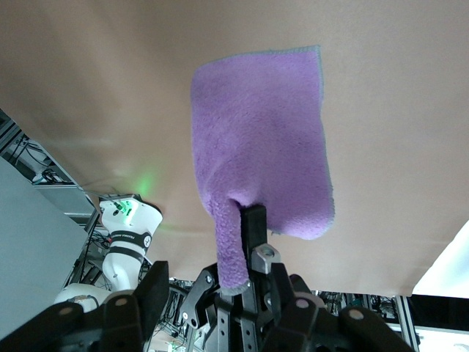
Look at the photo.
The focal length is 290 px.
Q1. State the lateral offset of the towel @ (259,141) with respect to the gripper tips. Report lengths in cm. Round it. Just the number. Count right as positive.
A1. 2

Q2. From the camera's perspective on the wrist, up or down to point at the towel?
A2. up

